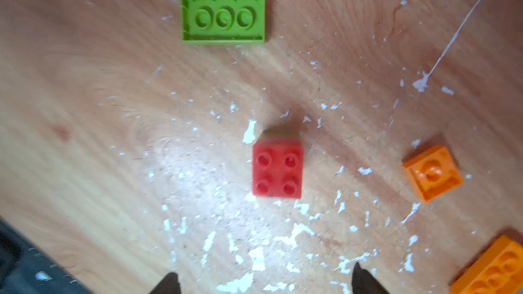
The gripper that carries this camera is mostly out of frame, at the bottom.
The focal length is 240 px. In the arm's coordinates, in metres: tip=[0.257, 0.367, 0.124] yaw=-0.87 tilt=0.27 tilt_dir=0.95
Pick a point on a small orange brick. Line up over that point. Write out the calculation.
Small orange brick: at (505, 266)
Going straight down, the gripper lands at: (277, 182)
Error right in the image ~ 0.191 m
Error up in the image ~ -0.059 m
Image right, in the arm's axes = (cos(yaw), sin(yaw)) = (cos(-0.87), sin(-0.87)) = (0.645, -0.764)
Image up, in the arm's axes = (-sin(yaw), cos(yaw)) = (0.764, 0.645)
Move = error right * image right + error up * image up = 0.191 * (0.645, -0.764) + (-0.059) * (0.764, 0.645) = (0.078, -0.184) m
Goal = tip + move = (0.257, 0.367) + (0.078, -0.184) = (0.335, 0.183) m
Length of the move = sqrt(0.078**2 + (-0.184)**2) = 0.200 m
Lined up to begin with (within 0.02 m)? 0.200 >= 0.02, so no
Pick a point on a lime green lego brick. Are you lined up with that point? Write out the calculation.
Lime green lego brick: at (221, 18)
Going straight down, the gripper lands at: (277, 182)
Error right in the image ~ -0.045 m
Error up in the image ~ 0.124 m
Image right, in the arm's axes = (cos(yaw), sin(yaw)) = (cos(-0.87), sin(-0.87)) = (0.645, -0.764)
Image up, in the arm's axes = (-sin(yaw), cos(yaw)) = (0.764, 0.645)
Move = error right * image right + error up * image up = -0.045 * (0.645, -0.764) + 0.124 * (0.764, 0.645) = (0.066, 0.114) m
Goal = tip + move = (0.257, 0.367) + (0.066, 0.114) = (0.323, 0.481) m
Length of the move = sqrt(0.066**2 + 0.114**2) = 0.132 m
Lined up (within 0.02 m)? 0.132 >= 0.02, so no
